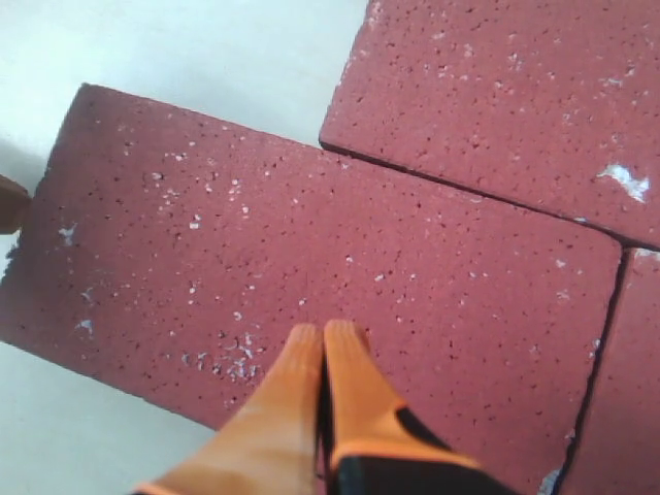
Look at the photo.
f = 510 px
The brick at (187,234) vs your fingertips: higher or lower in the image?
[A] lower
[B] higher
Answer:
B
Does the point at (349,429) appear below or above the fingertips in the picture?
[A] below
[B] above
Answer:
A
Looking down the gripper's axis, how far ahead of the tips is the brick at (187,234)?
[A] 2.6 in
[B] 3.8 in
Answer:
B
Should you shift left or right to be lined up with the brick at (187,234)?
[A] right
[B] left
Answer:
B
